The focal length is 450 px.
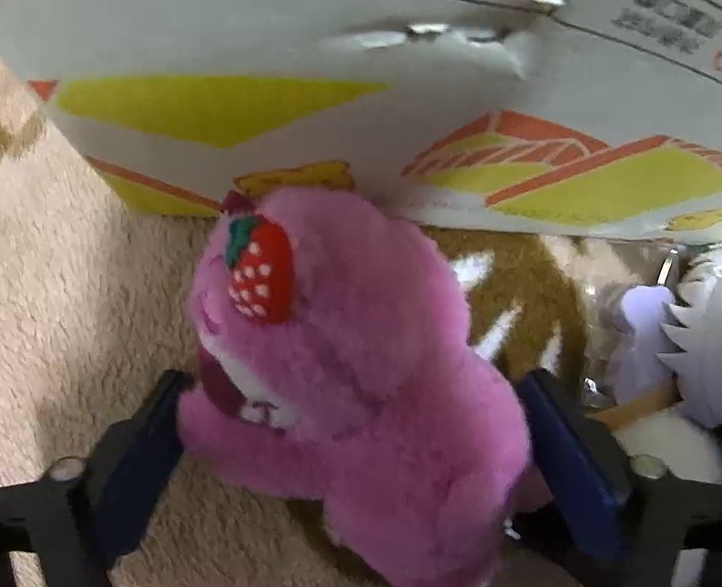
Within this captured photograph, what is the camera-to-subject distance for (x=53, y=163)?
0.375ft

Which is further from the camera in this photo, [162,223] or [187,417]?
[162,223]

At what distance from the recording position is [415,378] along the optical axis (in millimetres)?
82

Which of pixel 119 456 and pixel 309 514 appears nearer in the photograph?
pixel 119 456

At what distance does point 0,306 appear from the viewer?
10.2 cm

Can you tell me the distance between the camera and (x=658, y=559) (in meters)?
0.047

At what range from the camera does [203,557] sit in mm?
97

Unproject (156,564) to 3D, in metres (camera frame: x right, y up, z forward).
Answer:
(-0.053, -0.073, 0.094)

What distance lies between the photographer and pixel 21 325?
10.2 centimetres

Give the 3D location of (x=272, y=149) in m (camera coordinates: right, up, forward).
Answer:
(-0.017, 0.028, 0.083)

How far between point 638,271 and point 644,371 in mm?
34

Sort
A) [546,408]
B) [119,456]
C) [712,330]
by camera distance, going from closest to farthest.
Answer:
[119,456] → [546,408] → [712,330]

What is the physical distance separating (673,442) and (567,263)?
0.226ft

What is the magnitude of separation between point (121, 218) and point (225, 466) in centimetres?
7.4

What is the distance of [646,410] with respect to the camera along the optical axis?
0.117 m

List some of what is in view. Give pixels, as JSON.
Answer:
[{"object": "pink plush bear", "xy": [356, 375]}]

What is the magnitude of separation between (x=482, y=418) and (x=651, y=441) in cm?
7.7

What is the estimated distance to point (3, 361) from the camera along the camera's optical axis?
0.324 feet
